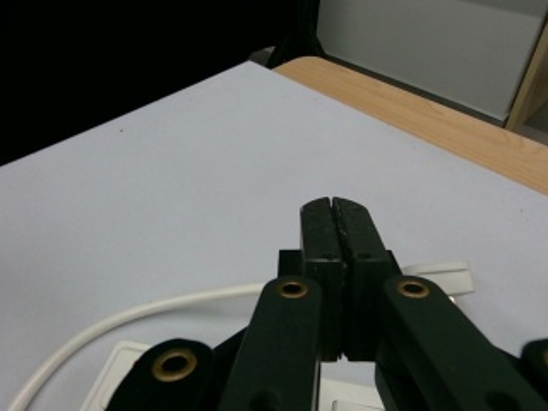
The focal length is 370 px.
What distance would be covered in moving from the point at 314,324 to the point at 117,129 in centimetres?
35.6

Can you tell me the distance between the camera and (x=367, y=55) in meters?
1.44

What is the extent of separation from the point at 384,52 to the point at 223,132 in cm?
125.1

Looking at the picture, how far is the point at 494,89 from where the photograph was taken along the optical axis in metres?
1.20

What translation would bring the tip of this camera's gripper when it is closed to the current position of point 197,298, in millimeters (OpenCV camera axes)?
(-58, 45, 96)

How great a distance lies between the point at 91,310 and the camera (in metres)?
0.23

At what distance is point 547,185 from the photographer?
291mm

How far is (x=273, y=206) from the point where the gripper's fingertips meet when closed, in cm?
16.4

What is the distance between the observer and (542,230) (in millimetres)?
235

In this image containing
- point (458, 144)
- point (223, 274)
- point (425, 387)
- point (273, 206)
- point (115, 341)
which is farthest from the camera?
point (458, 144)

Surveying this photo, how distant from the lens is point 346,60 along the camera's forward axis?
1.52 metres

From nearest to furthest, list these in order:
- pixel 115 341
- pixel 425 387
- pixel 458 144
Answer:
pixel 425 387, pixel 115 341, pixel 458 144

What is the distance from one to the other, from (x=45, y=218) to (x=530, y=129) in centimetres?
152.5

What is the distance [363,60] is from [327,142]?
4.245 ft

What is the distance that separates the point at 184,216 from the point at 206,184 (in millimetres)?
36

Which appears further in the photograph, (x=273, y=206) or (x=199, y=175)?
(x=199, y=175)

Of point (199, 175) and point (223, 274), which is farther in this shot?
point (199, 175)

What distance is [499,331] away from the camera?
0.627 feet

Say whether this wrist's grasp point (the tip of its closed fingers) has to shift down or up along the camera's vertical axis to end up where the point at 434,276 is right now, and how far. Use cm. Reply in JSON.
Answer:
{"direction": "down", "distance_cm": 2.9}

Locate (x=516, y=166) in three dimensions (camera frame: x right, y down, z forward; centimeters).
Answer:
(21.2, -3.4, 31.1)

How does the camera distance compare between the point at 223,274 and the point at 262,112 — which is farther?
the point at 262,112

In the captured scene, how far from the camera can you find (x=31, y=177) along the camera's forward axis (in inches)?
12.73

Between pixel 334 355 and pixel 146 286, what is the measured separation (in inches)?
7.18

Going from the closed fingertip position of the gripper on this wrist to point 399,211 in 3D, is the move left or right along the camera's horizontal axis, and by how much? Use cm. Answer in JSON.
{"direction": "right", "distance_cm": 7.3}

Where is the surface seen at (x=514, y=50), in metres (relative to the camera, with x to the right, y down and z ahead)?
(0.745, -0.481, 1.096)

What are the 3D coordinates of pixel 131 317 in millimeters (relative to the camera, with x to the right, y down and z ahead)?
(-79, 62, 212)

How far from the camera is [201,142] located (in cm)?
33.9
